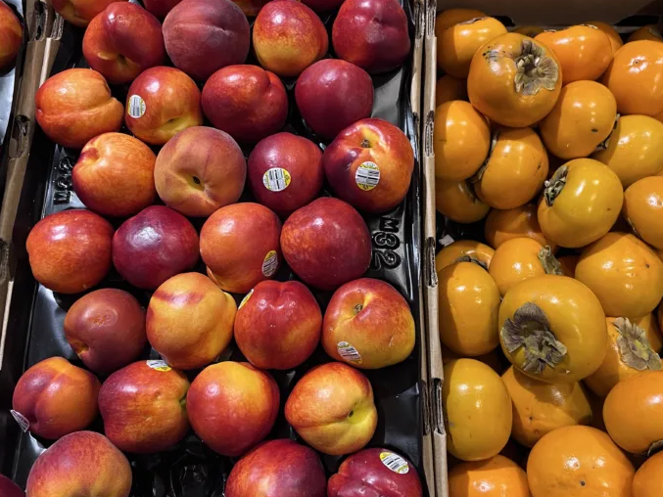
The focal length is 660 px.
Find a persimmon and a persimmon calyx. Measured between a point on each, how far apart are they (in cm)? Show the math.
Persimmon: pixel (582, 482), depth ≈ 41.3 cm
Persimmon calyx: pixel (532, 338), depth ≈ 43.7 cm
Difference in the image plane ≈ 8.9 cm
Depth difference = 43.7 - 41.3 = 2.4 cm
Distance = √(difference in the image plane² + depth difference²) = √(8.9² + 2.4²) = 9.2 cm
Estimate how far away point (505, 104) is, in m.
0.472
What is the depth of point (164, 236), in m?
0.428
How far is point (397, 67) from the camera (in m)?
0.501
